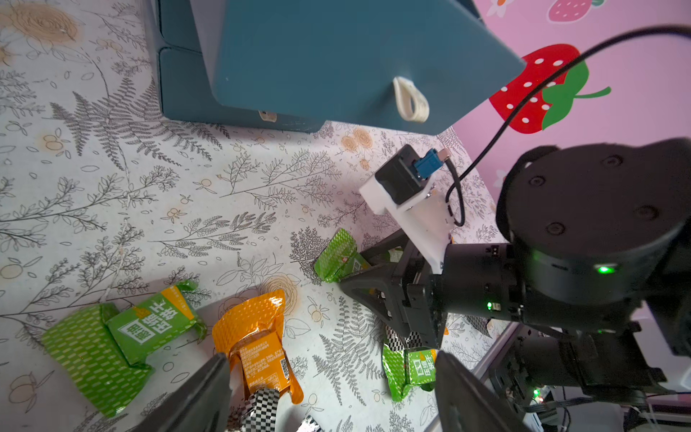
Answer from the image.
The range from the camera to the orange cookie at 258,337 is 19.2 cm.
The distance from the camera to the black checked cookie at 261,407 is 16.9 cm.
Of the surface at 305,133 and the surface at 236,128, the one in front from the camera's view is the surface at 236,128.
